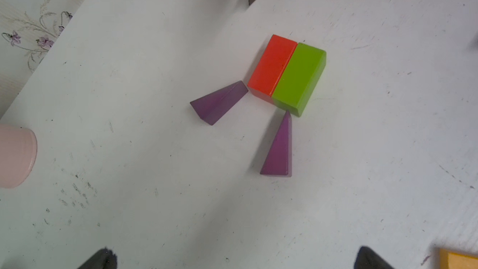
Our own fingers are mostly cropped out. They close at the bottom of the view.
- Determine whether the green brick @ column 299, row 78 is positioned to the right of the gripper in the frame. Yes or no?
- Yes
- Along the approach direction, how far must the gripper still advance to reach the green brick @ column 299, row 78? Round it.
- 7 inches
